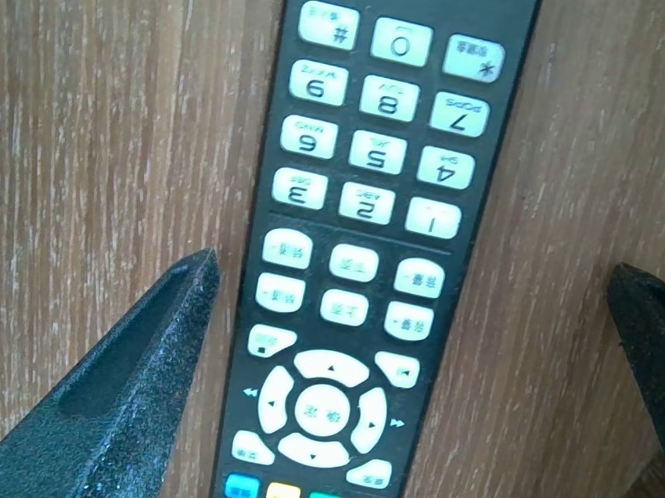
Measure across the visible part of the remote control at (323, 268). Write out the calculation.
Real size ≈ 4.7 cm
Edge pixels: (246, 256), (460, 290)
Size in the image = √((460 − 246)² + (290 − 256)²) = 217 px
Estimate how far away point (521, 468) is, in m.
0.145
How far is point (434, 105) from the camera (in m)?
0.101
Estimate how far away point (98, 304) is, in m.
0.137
